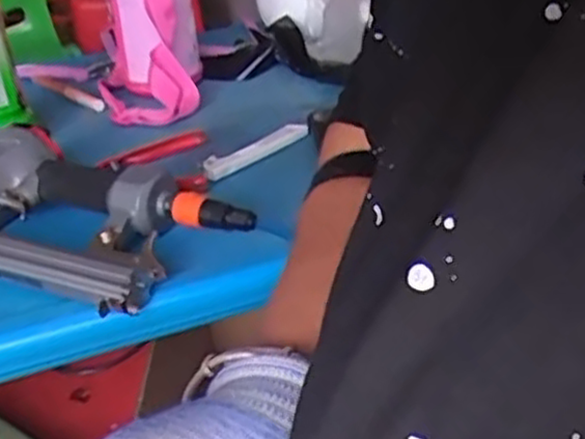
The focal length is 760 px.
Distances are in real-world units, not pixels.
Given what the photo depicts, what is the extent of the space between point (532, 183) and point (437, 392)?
0.046 metres

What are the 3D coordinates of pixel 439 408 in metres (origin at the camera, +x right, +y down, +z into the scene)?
(0.029, 0.038, 0.150)

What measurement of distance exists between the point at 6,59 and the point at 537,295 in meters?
0.678

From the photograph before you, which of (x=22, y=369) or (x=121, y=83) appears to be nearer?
(x=22, y=369)

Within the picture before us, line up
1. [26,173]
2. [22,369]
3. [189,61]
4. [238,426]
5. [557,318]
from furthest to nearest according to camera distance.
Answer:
[189,61] > [26,173] > [22,369] > [238,426] > [557,318]

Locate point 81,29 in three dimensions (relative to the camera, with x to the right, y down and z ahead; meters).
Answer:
(-0.522, -0.468, 1.897)

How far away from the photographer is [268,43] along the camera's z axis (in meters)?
0.915

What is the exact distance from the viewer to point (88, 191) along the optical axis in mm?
653

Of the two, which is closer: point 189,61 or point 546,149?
point 546,149

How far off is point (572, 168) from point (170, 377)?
2.625 feet

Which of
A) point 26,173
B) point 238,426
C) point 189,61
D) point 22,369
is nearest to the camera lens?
point 238,426

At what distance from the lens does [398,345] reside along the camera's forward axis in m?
0.162

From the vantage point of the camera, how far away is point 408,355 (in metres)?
0.160

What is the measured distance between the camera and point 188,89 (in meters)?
0.817

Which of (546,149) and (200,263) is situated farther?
(200,263)

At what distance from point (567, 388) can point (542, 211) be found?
0.037m

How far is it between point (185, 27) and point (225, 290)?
0.398 meters

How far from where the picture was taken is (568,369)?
0.134 metres

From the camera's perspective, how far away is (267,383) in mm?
245

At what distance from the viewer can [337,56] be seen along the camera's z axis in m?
0.860

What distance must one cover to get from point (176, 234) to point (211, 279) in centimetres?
7.8

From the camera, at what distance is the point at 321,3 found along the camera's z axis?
889 mm

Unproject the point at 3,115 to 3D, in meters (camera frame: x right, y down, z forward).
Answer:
(-0.285, -0.102, 0.753)
